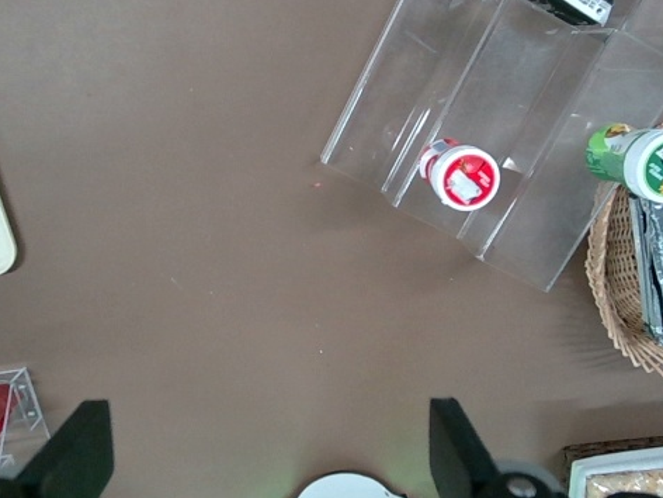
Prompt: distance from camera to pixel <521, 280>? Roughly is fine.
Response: 66 centimeters

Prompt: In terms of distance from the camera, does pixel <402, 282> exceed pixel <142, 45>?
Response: Yes

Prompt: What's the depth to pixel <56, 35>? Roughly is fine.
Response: 55 centimeters

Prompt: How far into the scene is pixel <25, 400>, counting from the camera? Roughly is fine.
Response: 67 centimeters

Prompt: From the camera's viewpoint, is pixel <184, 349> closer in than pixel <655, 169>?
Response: No

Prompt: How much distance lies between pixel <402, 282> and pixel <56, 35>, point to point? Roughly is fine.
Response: 46 centimeters

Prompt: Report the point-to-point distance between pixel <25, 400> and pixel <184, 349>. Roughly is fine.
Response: 20 centimeters

